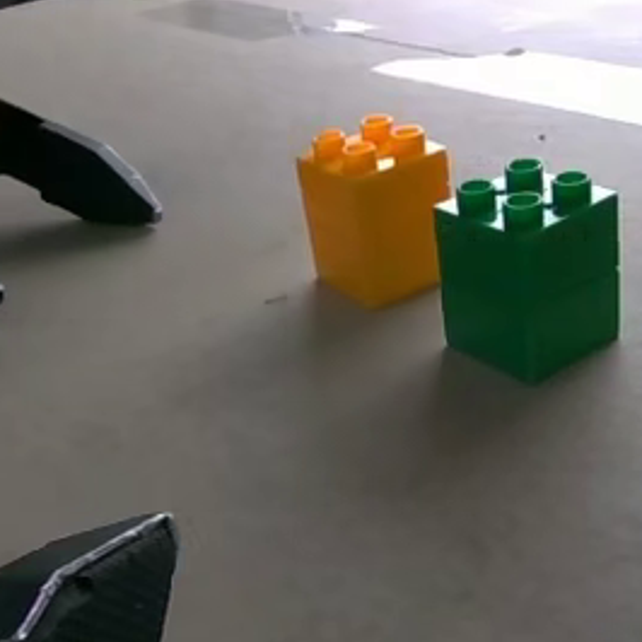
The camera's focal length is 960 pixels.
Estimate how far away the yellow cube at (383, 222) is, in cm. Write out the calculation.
True size ≈ 5.3 cm
Edge pixels: (365, 118), (397, 301)
Apparent size = √((397 - 365)² + (301 - 118)²) = 186 px
Depth = focal length × true size / apparent size = 960 × 5.3 / 186 = 27.4 cm
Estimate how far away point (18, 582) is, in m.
0.08
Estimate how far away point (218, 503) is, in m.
0.21
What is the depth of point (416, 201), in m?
0.27
